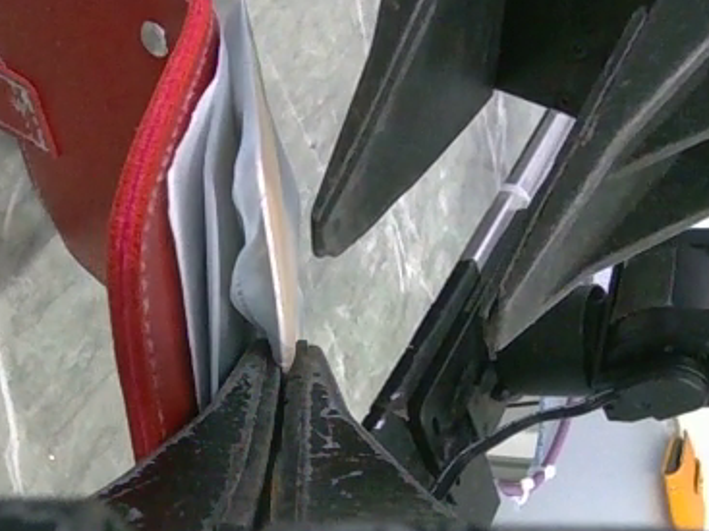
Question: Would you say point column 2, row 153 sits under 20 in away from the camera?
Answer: Yes

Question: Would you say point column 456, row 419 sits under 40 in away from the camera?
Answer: Yes

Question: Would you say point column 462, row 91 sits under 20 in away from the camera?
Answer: Yes

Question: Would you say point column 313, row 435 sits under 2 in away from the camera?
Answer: No

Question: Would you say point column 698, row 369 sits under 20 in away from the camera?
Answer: Yes

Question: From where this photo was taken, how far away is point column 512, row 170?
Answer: 550 mm

